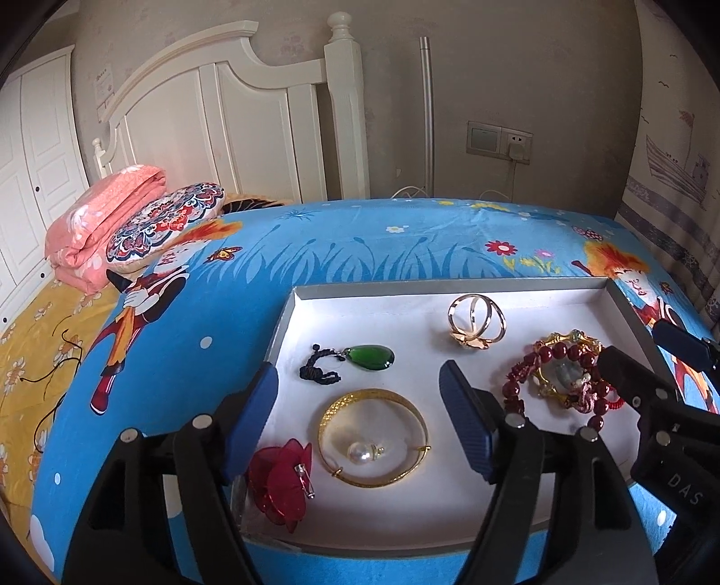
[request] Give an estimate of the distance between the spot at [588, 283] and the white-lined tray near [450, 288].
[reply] 5.6 inches
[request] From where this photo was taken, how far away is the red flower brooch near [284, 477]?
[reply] 3.9 inches
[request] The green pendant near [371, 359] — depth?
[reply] 7.1 inches
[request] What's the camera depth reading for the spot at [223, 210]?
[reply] 27.7 inches
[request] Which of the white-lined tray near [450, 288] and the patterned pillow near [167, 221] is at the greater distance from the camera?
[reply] the patterned pillow
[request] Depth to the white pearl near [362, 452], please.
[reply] 5.4 inches
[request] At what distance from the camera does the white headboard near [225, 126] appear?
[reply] 26.8 inches
